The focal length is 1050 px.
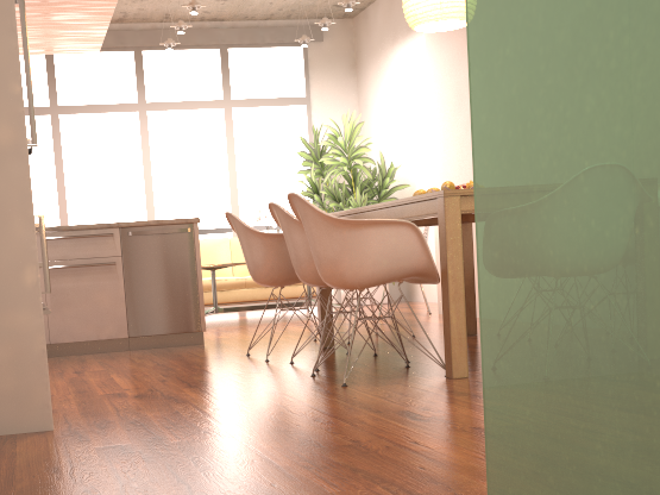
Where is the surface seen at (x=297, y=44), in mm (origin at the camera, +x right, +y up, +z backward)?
(-399, 2407, -13015)

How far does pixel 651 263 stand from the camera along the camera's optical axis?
5.26 ft

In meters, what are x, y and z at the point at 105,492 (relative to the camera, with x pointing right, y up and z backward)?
(-0.58, -0.63, -2.63)

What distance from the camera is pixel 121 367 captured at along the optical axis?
6.09 meters

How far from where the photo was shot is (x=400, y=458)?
2.87 m

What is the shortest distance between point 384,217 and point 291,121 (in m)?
7.79

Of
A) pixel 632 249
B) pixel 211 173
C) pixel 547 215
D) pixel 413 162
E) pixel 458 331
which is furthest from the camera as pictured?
pixel 211 173

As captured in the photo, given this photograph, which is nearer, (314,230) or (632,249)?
(632,249)

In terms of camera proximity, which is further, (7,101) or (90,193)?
(90,193)

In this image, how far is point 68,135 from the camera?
1220 centimetres

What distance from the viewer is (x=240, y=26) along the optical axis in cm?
1284

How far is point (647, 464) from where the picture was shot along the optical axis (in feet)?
5.33

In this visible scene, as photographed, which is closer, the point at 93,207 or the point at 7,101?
the point at 7,101

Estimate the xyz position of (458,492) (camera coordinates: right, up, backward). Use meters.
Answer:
(0.30, -0.57, -2.44)

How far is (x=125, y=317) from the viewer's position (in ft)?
23.9

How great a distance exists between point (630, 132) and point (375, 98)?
11.1 metres

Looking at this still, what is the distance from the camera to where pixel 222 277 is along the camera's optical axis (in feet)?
35.5

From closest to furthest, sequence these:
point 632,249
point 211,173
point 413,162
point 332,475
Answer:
point 632,249 < point 332,475 < point 413,162 < point 211,173

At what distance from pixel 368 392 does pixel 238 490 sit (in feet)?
5.87

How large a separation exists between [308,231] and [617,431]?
3140 millimetres

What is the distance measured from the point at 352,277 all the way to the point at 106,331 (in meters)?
3.11

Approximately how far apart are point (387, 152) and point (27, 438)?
9066 mm

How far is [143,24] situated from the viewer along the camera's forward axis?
12505 millimetres
